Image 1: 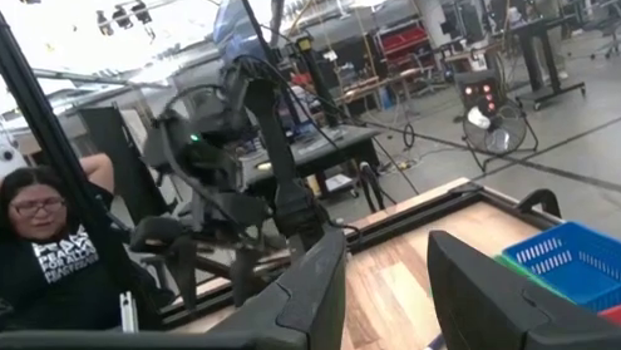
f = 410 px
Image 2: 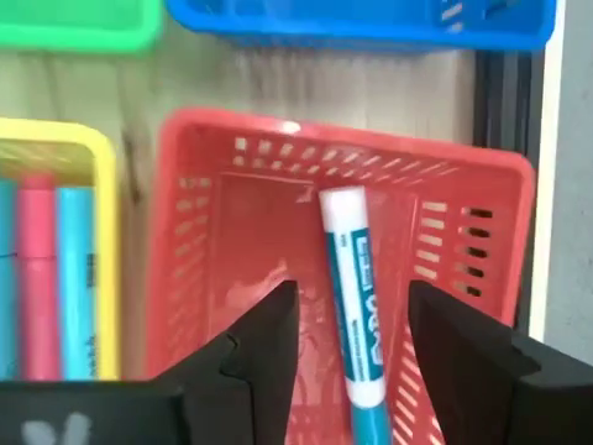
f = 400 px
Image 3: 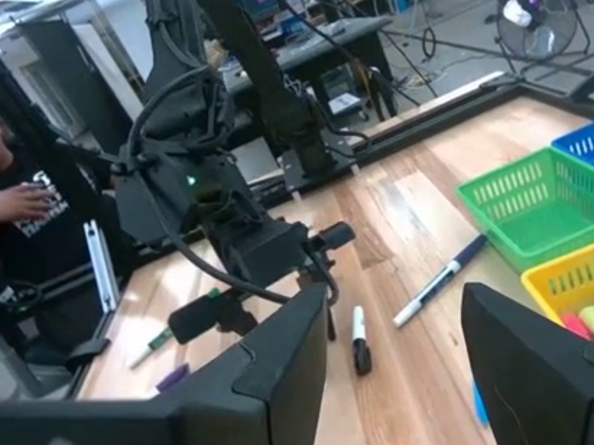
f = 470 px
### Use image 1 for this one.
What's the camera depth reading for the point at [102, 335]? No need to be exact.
4 cm.

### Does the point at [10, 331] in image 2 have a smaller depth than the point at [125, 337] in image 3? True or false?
True.

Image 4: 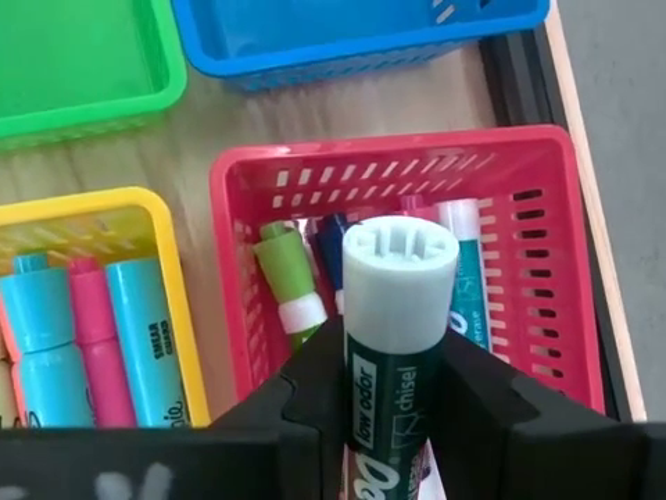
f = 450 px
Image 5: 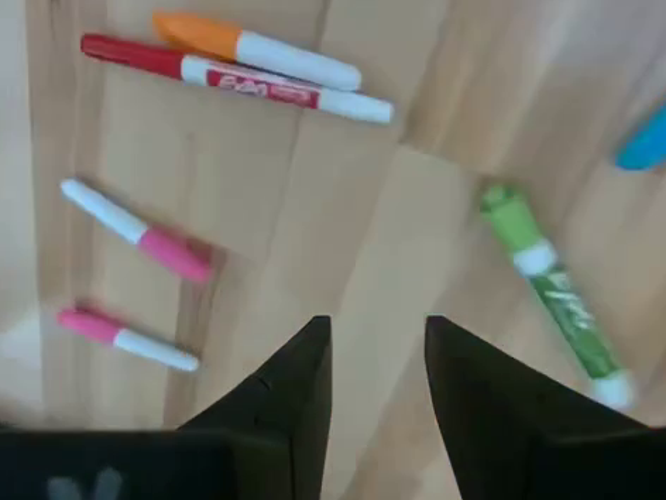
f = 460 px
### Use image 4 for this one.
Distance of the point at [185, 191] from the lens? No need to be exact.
17 cm.

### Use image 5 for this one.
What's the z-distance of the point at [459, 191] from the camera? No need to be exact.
20 cm.

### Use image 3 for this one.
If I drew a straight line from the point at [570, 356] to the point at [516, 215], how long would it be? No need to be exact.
45 cm.

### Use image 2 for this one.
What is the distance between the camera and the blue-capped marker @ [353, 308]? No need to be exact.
16 cm.

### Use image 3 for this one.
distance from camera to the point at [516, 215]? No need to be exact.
47 cm.

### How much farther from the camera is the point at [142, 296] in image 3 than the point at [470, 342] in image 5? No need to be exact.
64 cm.

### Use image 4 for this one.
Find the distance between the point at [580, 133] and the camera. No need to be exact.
20 cm.

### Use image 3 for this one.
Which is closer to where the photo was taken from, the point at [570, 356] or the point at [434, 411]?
The point at [570, 356].

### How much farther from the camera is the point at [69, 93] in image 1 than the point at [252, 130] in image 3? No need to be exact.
282 cm.

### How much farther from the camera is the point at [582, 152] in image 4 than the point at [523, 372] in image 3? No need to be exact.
13 cm.

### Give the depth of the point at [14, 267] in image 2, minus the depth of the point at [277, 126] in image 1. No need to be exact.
-66 cm.

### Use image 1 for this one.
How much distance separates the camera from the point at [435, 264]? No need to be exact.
9 cm.

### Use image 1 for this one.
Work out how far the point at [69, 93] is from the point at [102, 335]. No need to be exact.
464 cm.

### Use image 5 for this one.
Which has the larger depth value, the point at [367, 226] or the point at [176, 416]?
The point at [176, 416].

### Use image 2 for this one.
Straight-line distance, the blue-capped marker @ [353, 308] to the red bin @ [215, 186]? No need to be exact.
7 cm.

